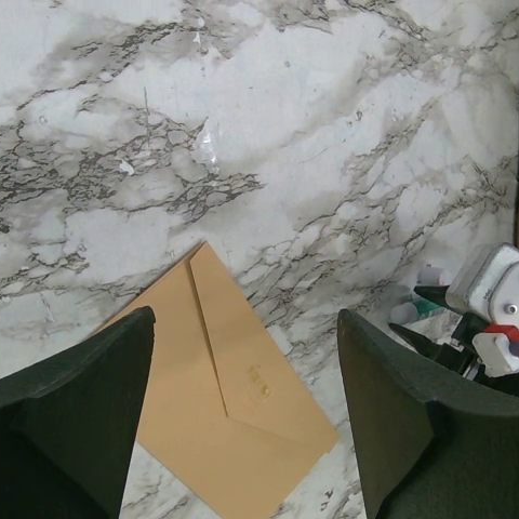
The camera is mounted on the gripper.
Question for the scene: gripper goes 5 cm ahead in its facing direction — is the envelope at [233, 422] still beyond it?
no
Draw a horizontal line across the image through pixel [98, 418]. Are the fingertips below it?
no
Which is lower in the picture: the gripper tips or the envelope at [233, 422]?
the envelope at [233, 422]
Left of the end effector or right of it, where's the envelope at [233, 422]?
left
